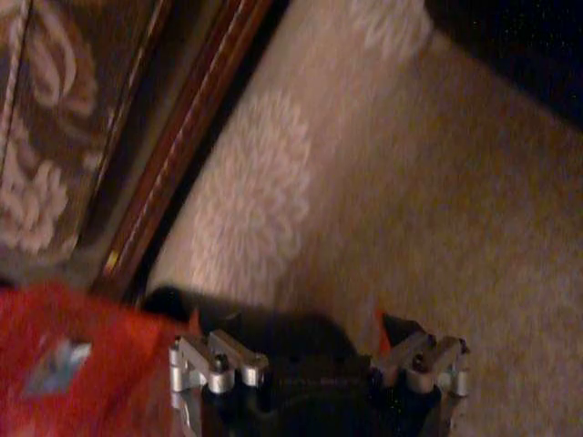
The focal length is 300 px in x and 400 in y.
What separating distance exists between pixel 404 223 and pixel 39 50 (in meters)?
0.632

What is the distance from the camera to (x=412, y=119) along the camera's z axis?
1.479 feet

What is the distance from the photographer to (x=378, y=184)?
0.469 metres

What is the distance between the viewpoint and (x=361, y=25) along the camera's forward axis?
1.841ft

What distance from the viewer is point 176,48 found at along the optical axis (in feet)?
2.114

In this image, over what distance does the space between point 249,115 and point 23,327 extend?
0.597 m

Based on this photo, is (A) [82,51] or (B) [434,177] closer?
(B) [434,177]

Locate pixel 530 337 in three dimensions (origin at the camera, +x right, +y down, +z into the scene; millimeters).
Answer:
(242, 88, 301)

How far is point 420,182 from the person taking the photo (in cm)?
42.1

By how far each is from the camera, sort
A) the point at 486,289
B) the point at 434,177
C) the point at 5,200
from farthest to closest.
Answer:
the point at 5,200
the point at 434,177
the point at 486,289

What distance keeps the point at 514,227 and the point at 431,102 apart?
0.581 ft

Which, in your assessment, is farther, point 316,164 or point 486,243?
point 316,164

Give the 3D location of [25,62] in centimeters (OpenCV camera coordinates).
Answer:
(-45.8, -20.6, 50.0)

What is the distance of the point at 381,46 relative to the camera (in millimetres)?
519

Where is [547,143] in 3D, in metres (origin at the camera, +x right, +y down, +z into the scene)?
(0.280, -0.067, 0.326)

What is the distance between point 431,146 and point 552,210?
153mm

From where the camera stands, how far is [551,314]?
0.964 feet

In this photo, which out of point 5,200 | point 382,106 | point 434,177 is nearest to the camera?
point 434,177

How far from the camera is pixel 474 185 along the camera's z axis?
1.213ft

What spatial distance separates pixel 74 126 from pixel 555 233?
753mm

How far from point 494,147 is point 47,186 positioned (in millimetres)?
786

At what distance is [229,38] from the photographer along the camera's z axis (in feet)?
2.185

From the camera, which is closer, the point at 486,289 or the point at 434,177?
the point at 486,289
